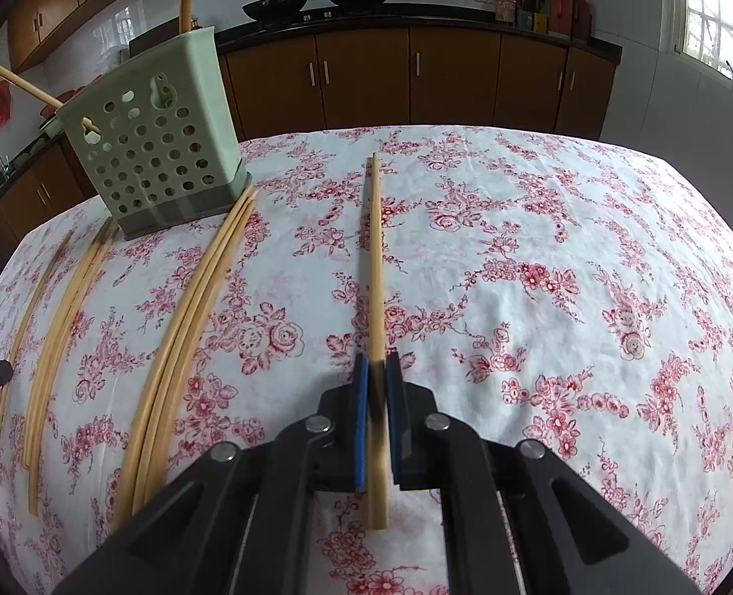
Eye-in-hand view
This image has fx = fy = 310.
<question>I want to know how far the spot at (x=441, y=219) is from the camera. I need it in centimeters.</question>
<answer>19.9</answer>
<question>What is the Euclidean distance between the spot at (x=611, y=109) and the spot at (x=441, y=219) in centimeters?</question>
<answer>186.5</answer>
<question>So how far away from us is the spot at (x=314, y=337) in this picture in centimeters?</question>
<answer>14.7</answer>
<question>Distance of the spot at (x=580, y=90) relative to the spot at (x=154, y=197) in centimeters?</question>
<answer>182.8</answer>
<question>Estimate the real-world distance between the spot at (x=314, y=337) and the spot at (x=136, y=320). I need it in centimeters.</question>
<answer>12.5</answer>
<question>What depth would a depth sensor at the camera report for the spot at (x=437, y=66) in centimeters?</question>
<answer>102.1</answer>
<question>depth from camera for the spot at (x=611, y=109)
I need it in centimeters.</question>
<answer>105.4</answer>
